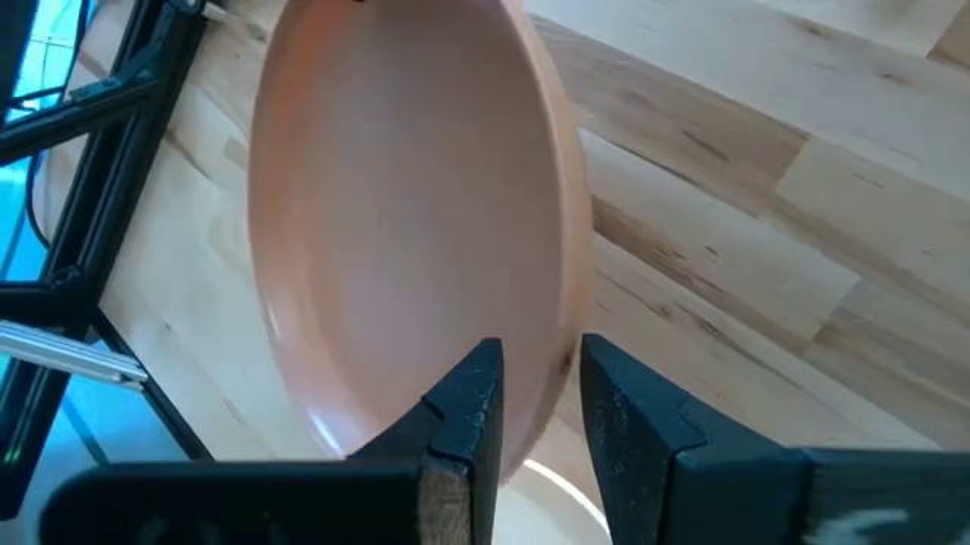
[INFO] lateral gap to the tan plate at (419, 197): Left: 3.7 centimeters
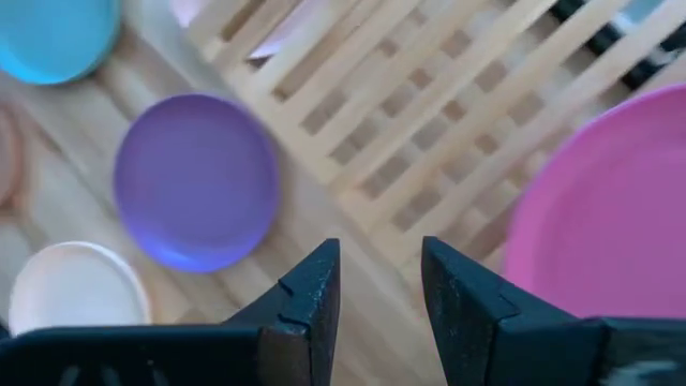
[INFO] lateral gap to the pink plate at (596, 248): Right: 12.7 centimeters
